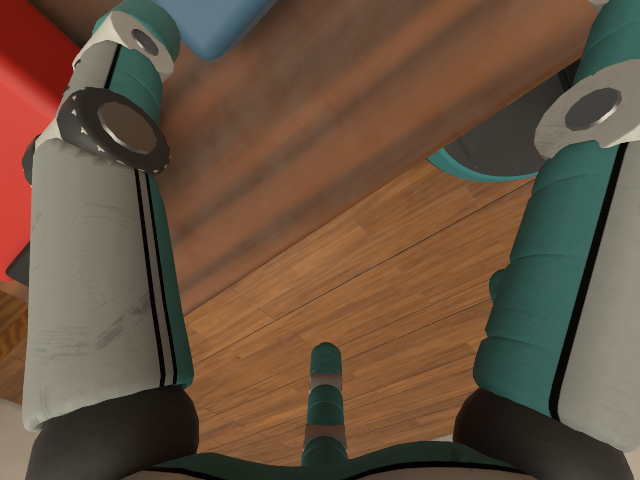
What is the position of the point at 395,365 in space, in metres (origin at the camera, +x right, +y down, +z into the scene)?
(0.449, 0.747, 1.959)

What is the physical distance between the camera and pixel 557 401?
3.7 centimetres

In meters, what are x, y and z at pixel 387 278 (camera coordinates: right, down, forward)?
(0.310, 0.177, 1.513)

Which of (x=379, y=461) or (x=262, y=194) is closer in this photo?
(x=379, y=461)

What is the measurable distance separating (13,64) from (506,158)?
0.961m

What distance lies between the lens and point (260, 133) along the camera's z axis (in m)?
0.265

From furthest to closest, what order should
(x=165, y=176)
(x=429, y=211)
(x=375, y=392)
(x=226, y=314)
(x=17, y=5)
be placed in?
(x=375, y=392) → (x=226, y=314) → (x=429, y=211) → (x=165, y=176) → (x=17, y=5)

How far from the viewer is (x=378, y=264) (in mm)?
1461

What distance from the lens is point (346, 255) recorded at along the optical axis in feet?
4.699

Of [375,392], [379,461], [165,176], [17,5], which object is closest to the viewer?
[379,461]

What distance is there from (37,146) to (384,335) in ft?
6.059

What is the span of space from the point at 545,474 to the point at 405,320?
69.21 inches

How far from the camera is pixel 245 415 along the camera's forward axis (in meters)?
2.414

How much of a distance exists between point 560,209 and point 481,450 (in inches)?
1.32

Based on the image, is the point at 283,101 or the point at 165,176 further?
the point at 165,176

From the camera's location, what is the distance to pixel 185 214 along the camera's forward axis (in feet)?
1.035

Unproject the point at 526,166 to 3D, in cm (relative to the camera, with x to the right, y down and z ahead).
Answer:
(55.2, -19.7, 88.0)

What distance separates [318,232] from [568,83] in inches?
35.30

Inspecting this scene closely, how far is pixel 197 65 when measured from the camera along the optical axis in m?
0.235

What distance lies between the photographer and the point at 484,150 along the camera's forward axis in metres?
0.856

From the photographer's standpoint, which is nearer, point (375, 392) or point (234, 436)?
point (375, 392)

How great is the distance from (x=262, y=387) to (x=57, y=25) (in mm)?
2239

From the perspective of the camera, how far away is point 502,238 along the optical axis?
1.356 m
